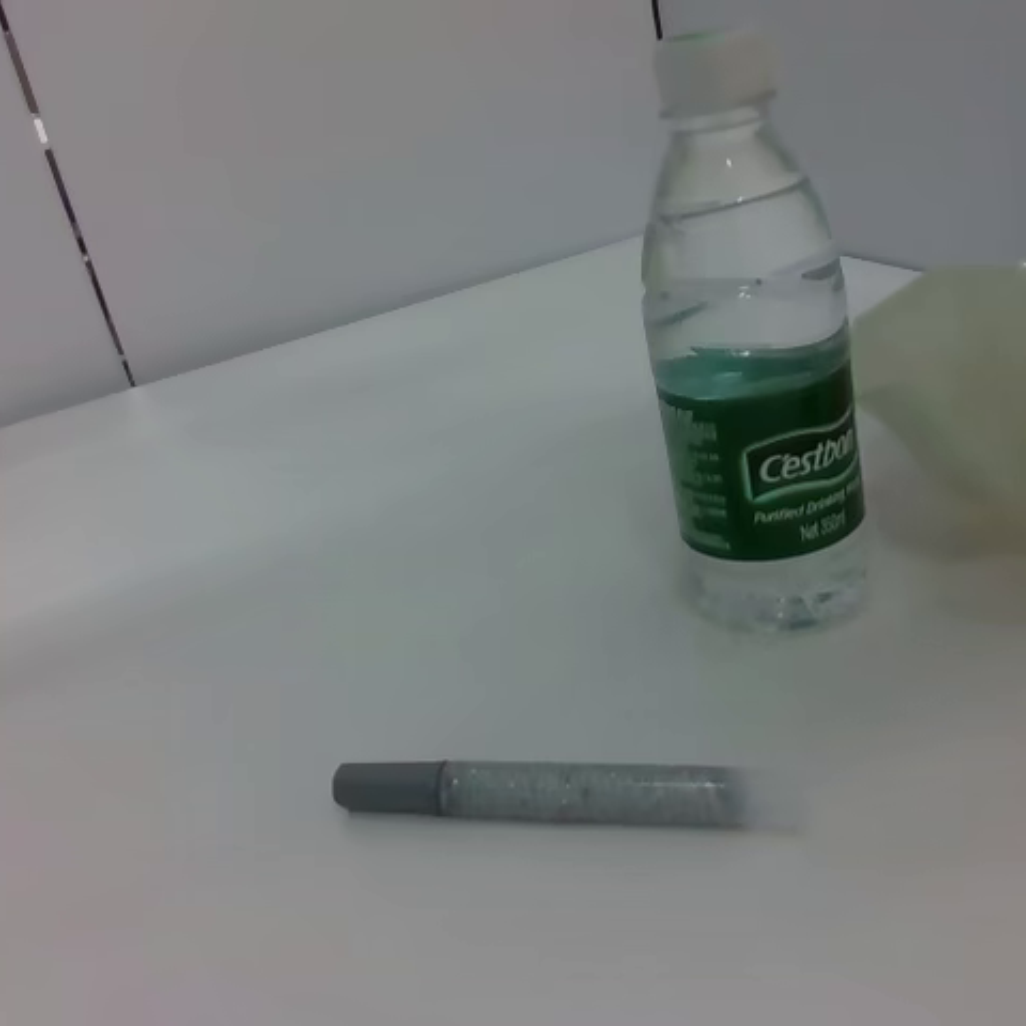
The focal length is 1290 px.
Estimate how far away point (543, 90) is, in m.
0.882
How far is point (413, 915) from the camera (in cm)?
33.1
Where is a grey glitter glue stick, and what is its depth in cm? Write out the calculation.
Position in the image: (526, 791)
Edge pixels: (334, 784), (778, 799)
Size in pixels = √((778 − 334)² + (799 − 784)²) = 444 px
Real size ≈ 12.8 cm
Distance from the camera = focal length × real size ÷ size in pixels = 1290 × 12.8 ÷ 444 = 37.2 cm
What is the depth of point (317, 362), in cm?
80.4
